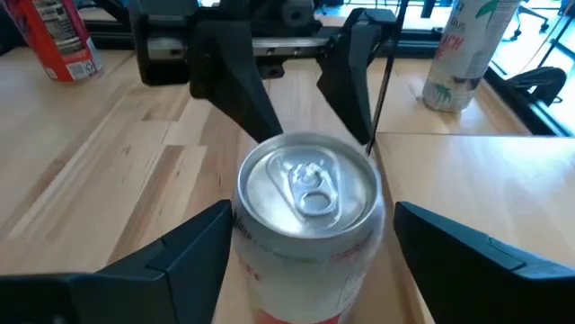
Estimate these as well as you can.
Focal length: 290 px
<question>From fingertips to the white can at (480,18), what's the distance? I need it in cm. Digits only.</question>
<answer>28.9</answer>
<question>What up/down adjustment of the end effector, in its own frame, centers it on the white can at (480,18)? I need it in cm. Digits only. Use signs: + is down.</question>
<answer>-8.8</answer>
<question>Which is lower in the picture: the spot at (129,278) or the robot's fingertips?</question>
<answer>the spot at (129,278)</answer>
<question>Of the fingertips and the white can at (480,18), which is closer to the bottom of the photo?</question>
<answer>the fingertips</answer>
